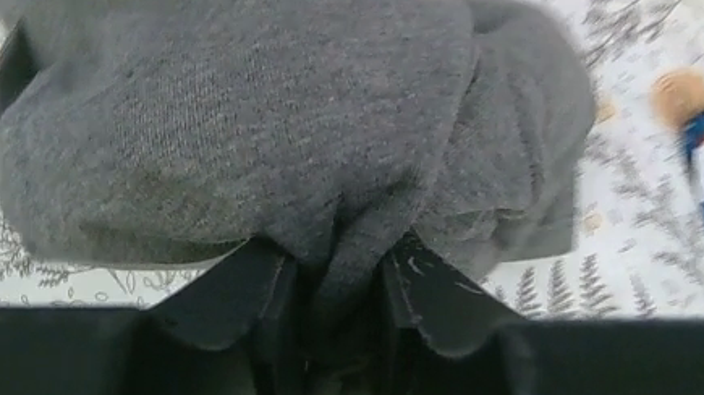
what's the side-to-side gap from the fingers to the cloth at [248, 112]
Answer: The lateral shift required before the jaws line up with the cloth at [248, 112] is 0.015 m to the left.
